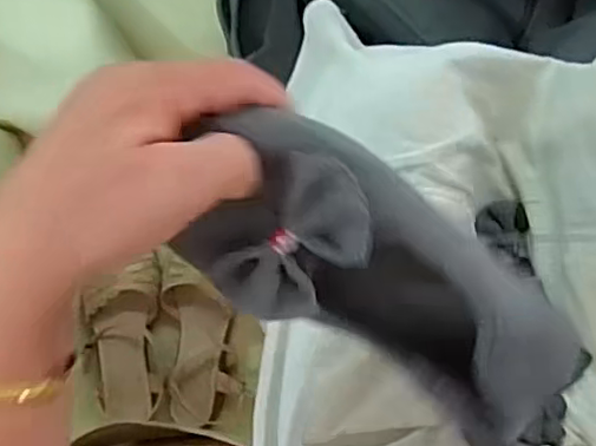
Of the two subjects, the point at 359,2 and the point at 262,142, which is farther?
the point at 359,2

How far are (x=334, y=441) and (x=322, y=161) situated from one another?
207 mm

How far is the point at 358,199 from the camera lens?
0.301m

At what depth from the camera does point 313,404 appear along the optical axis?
1.436ft

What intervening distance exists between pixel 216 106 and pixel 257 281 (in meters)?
0.075

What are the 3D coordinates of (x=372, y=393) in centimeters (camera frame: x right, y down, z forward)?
(4.5, 10.2, 43.5)

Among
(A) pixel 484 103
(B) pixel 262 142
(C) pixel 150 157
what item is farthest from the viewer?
(A) pixel 484 103

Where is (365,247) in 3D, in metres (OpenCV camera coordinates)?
(0.028, 0.010, 0.306)

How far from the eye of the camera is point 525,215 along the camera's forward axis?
495mm

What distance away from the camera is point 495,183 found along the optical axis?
0.505 m

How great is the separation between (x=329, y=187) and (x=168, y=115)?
0.232 ft

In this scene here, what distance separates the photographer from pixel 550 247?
471 millimetres

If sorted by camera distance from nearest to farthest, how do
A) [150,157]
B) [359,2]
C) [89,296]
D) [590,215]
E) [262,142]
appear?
[150,157], [262,142], [590,215], [359,2], [89,296]

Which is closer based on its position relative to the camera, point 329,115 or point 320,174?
point 320,174

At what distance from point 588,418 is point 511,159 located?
0.182 m

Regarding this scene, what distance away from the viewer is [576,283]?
1.449 feet

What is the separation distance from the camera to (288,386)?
0.466 meters

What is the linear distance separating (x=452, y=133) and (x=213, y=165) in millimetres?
230

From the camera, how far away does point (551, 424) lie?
1.452 ft

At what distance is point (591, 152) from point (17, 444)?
1.155 feet

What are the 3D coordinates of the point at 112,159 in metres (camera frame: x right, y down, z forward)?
(-0.066, -0.022, 0.262)

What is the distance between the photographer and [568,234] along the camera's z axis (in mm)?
457
